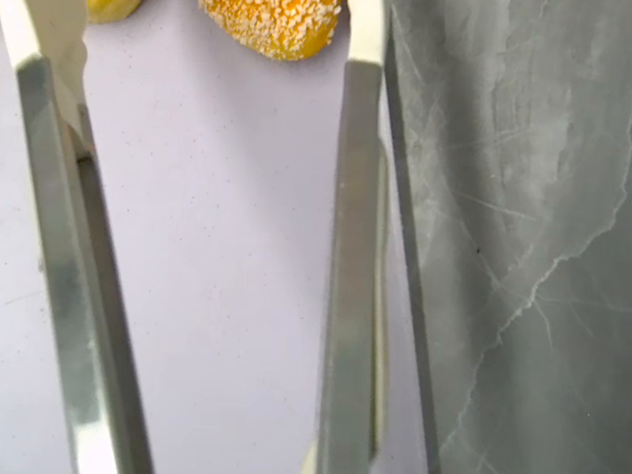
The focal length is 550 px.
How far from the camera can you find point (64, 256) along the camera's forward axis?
76 mm

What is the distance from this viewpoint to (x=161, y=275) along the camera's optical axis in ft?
0.655

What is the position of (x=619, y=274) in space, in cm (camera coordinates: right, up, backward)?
(11.7, -1.3, -24.1)

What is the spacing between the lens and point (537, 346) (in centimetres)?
23.7

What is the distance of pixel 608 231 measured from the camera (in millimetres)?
238

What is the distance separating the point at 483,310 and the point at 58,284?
18.6cm

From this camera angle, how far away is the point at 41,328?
0.629 ft

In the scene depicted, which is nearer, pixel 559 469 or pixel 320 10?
pixel 320 10

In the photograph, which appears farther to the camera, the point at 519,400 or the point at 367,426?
the point at 519,400

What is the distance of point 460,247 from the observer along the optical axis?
22.6cm

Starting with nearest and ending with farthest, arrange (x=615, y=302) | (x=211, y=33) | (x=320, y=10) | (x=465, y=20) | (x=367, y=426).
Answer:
(x=367, y=426) < (x=320, y=10) < (x=211, y=33) < (x=465, y=20) < (x=615, y=302)

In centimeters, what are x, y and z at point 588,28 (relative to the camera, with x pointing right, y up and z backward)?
(10.3, 7.6, -22.9)

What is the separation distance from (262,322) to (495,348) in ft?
0.305

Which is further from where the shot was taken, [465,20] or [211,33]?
[465,20]

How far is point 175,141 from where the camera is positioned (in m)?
0.196

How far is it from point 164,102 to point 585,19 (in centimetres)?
16.4

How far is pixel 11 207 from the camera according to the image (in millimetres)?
186

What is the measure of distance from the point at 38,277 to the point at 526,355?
191mm

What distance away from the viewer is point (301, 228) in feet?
0.686

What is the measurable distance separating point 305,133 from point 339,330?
133 mm

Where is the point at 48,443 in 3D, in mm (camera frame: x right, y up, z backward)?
(-101, -73, -196)

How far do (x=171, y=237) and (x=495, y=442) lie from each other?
0.149 meters

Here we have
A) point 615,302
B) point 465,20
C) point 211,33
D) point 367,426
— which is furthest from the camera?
point 615,302
